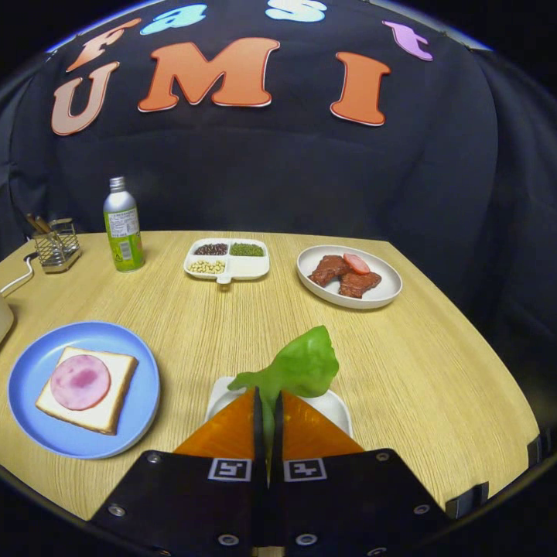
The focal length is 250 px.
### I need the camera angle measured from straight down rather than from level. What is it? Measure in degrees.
57

